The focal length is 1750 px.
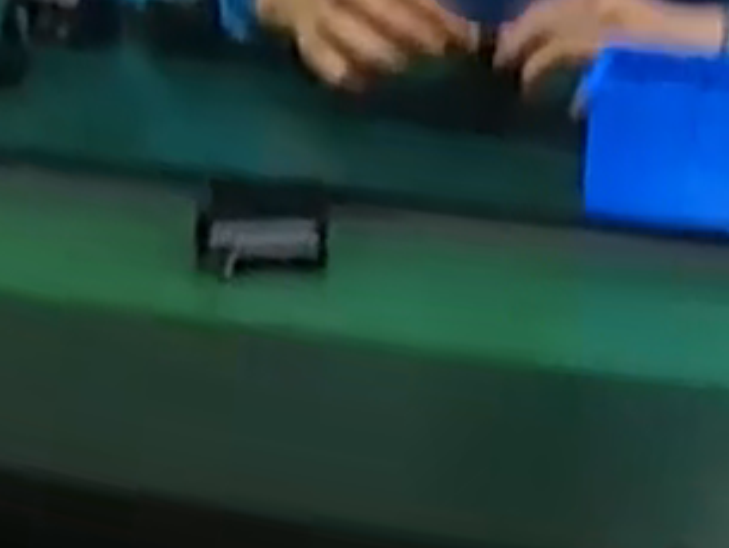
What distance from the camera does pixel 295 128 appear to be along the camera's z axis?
1.154 m

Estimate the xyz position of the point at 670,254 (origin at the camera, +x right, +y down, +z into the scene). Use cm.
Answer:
(16.1, -1.0, 92.7)

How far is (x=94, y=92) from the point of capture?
1.149 m

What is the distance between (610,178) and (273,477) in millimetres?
245

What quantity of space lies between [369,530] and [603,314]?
169mm

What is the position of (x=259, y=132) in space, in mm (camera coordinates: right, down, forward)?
(-68, -91, 1143)

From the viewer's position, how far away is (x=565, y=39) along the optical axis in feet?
3.304

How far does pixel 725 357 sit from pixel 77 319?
310 millimetres

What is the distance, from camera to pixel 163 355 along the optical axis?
799 millimetres

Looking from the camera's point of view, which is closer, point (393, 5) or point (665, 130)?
point (665, 130)

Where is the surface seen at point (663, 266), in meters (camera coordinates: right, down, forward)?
(0.155, -0.003, 0.914)

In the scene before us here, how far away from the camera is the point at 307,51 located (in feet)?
3.481

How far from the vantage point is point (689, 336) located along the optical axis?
85.7 centimetres

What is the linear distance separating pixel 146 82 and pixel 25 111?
3.73 inches

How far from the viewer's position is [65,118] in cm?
111.6

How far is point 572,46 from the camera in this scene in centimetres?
99.9

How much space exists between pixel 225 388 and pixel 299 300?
7.3 cm

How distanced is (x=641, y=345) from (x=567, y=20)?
0.250 meters

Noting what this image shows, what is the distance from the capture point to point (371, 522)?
80.0 cm
